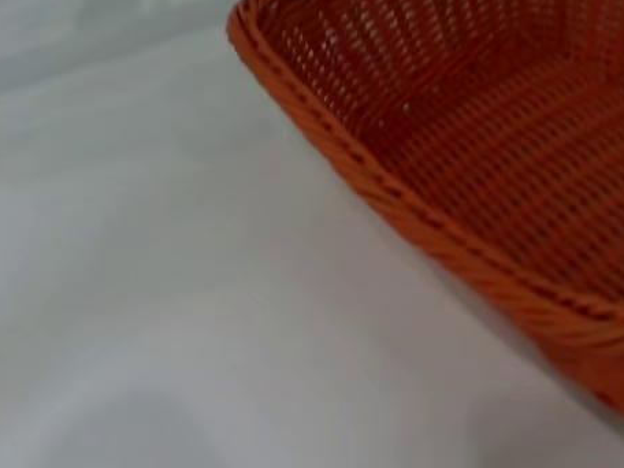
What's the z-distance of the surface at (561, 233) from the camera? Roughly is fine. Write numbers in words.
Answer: Thirty-seven centimetres
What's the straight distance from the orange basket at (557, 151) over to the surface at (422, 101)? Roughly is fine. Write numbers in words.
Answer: Eight centimetres
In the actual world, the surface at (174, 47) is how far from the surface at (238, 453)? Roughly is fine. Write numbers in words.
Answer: Thirty-six centimetres
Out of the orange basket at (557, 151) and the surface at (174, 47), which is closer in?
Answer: The orange basket at (557, 151)
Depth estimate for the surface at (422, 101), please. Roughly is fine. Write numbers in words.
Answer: Forty-five centimetres
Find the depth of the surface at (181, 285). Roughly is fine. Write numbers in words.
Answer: Forty-three centimetres
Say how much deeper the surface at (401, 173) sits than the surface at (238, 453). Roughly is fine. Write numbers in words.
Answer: Eight centimetres
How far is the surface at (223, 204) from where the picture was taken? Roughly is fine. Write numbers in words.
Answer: Forty-six centimetres
